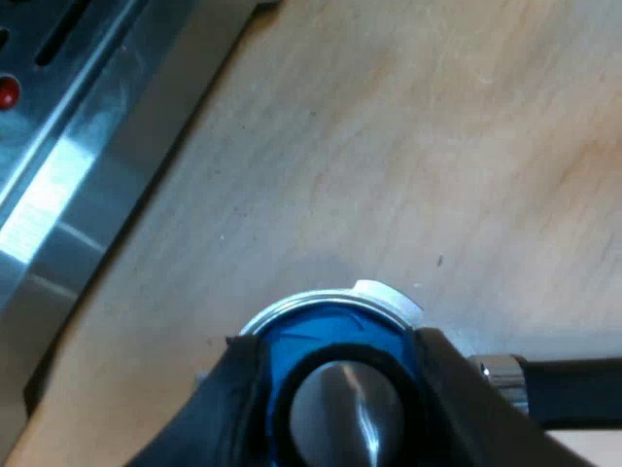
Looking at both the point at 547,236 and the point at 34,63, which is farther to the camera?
the point at 547,236

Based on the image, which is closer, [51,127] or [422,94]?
[51,127]

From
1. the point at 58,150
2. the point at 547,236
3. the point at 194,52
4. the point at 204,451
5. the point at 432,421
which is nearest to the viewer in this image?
the point at 204,451

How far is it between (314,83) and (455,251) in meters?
0.086

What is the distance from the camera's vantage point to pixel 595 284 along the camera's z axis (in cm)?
21.5

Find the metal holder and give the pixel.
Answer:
(384, 295)

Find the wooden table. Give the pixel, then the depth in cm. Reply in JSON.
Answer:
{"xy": [437, 146], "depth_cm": 22.7}

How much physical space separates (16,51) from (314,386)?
14.4cm

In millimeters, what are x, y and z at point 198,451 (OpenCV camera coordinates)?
(-16, 26, 77)

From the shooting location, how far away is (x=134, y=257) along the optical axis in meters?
0.220

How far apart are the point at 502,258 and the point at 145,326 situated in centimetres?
13.3

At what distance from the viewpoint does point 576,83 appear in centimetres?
23.2

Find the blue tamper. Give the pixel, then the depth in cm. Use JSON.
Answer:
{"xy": [301, 341], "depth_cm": 14.6}

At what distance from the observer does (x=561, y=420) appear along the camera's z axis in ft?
0.565

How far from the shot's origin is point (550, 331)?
0.695ft

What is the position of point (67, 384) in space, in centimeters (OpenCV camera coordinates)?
(-8.9, 4.8, 21.1)

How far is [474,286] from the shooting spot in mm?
216

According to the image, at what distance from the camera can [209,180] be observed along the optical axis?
0.226 m

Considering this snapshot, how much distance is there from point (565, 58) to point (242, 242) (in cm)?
14.5

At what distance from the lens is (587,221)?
22.0 cm
